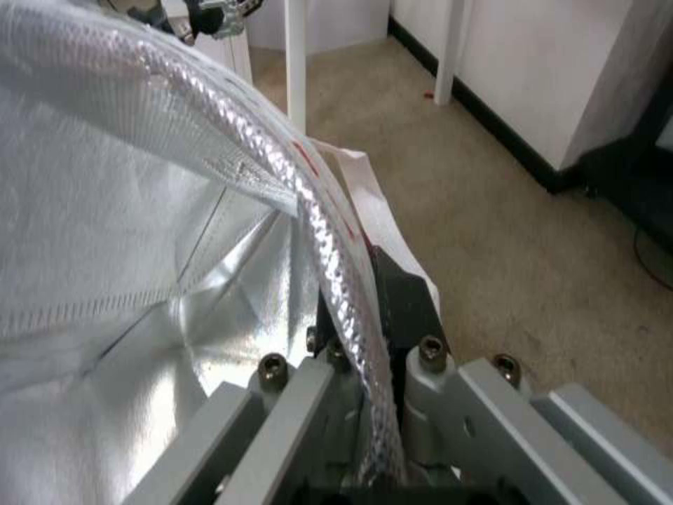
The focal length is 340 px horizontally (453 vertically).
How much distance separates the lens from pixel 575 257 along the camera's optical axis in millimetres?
824

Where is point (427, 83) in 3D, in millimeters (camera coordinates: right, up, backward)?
(339, 481, -1265)

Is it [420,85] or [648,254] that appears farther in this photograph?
[420,85]

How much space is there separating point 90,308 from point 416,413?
6.63 inches

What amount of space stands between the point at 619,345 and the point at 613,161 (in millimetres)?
411

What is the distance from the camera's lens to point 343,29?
137.4 cm

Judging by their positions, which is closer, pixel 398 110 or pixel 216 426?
pixel 216 426

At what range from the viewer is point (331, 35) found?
1.369 m

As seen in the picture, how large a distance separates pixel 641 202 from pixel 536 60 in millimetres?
369

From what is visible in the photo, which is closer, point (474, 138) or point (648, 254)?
point (648, 254)

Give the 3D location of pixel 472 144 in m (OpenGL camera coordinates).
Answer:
(0.423, 0.257, -1.060)

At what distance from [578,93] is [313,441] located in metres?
1.002

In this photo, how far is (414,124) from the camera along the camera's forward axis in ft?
3.676

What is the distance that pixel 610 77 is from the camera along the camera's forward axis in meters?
0.782

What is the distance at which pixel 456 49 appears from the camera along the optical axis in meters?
1.091

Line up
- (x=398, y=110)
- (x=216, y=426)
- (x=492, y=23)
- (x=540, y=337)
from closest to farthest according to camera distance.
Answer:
1. (x=216, y=426)
2. (x=540, y=337)
3. (x=492, y=23)
4. (x=398, y=110)

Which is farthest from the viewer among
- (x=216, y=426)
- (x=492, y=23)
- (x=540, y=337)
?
(x=492, y=23)

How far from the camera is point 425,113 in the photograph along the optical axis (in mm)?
1156

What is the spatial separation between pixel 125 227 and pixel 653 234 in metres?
1.046

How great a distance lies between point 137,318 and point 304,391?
0.497ft

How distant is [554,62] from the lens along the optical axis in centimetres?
85.1

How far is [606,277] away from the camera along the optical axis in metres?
0.791

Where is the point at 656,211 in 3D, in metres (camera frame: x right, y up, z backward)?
(0.761, 0.076, -0.799)
